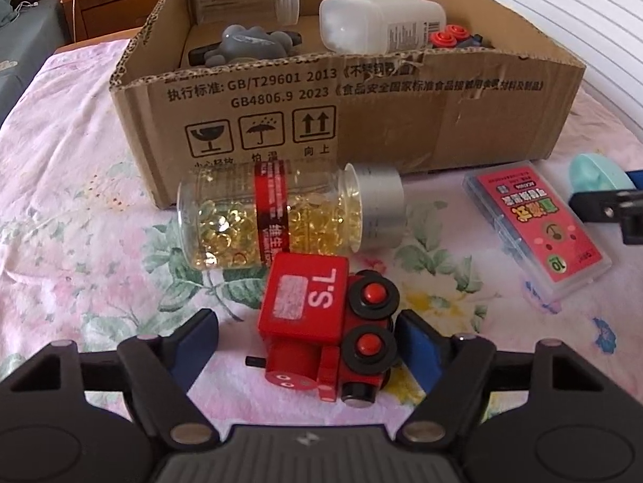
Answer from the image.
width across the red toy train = 4.7 centimetres.
